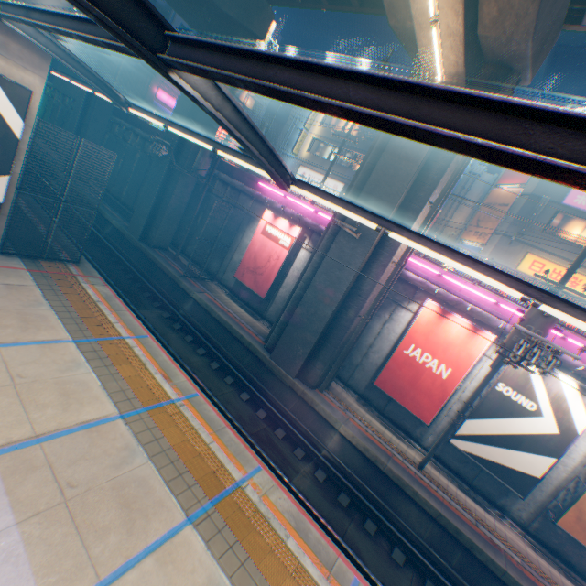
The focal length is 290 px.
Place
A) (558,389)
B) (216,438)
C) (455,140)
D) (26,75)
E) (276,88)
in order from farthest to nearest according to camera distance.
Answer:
1. (558,389)
2. (26,75)
3. (216,438)
4. (276,88)
5. (455,140)

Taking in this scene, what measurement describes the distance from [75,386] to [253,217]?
42.9ft

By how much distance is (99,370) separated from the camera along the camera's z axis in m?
7.87

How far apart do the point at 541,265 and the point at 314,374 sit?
1772 cm

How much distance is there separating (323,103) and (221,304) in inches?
583

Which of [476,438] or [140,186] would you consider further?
[140,186]

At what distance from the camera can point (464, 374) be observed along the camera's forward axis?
36.8 ft

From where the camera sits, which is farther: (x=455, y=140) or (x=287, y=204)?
(x=287, y=204)

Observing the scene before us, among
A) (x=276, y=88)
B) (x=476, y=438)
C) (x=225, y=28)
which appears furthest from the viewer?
(x=225, y=28)

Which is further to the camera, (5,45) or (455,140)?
(5,45)

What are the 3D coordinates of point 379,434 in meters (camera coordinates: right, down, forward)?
(3.54, 5.79, 11.98)

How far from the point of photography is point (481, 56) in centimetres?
963

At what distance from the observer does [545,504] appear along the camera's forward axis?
10.4 metres

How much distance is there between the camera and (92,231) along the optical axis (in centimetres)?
1961

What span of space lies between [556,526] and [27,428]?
52.3 ft

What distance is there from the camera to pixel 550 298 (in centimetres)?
392

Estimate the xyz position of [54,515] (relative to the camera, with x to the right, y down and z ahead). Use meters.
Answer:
(-3.83, 3.58, 4.71)

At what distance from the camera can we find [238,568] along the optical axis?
5336 mm

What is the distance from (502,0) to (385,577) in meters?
15.3

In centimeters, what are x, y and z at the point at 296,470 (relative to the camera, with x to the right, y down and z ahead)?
(11, 592, 980)

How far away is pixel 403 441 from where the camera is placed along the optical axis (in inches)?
489

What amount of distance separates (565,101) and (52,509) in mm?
51940

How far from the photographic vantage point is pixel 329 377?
1266 centimetres
